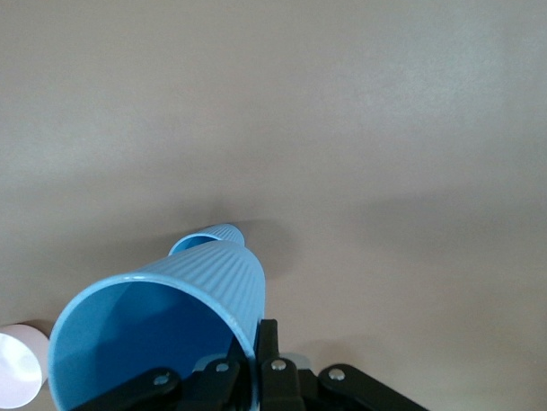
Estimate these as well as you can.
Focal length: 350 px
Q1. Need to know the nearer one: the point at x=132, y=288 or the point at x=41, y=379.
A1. Pretty sure it's the point at x=132, y=288.

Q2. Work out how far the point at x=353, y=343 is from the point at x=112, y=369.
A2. approx 0.408 meters

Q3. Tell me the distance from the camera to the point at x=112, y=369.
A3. Somewhere near 0.163 meters.

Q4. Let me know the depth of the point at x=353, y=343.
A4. Estimated at 0.500 meters.

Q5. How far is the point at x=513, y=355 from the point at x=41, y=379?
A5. Roughly 0.682 meters in a straight line.

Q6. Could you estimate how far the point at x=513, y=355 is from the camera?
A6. Close to 0.479 meters.

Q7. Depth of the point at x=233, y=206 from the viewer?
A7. The camera is 0.480 meters from the point at x=233, y=206.

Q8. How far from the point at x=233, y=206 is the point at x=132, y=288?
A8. Straight line: 0.300 meters.

